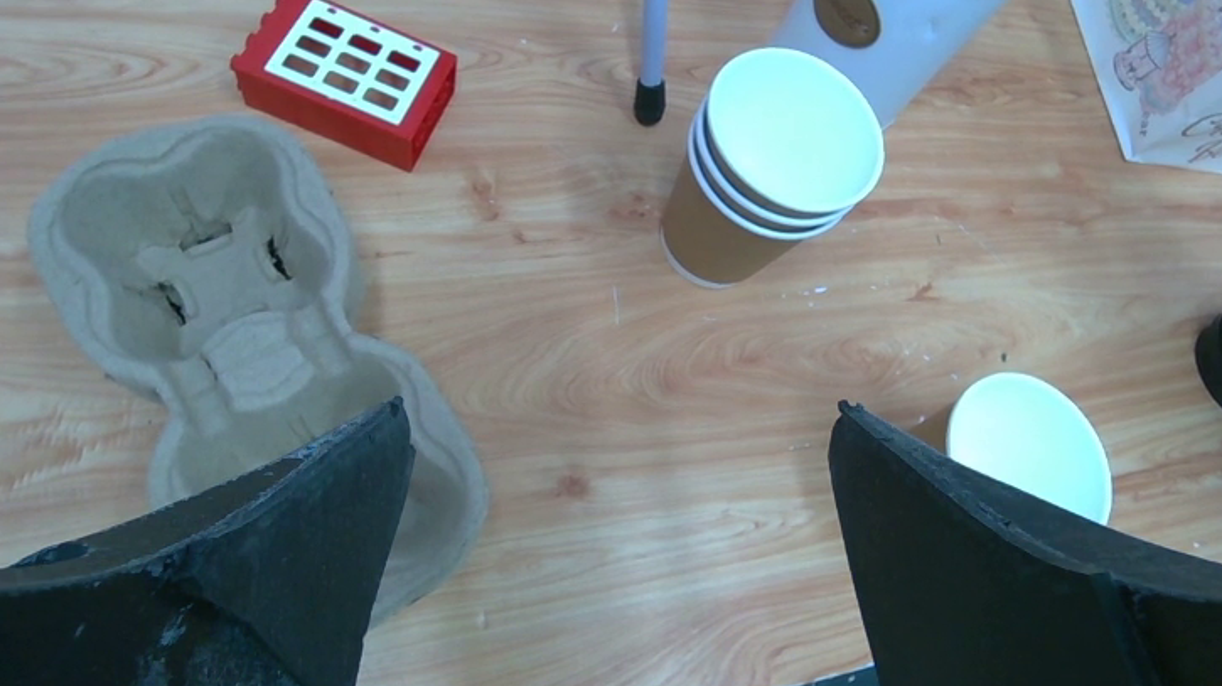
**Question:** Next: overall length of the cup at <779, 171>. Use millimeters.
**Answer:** I'd guess 129mm.

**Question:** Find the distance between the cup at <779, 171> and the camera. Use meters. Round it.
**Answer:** Its depth is about 0.33m.

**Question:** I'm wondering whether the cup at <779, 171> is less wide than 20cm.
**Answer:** Yes

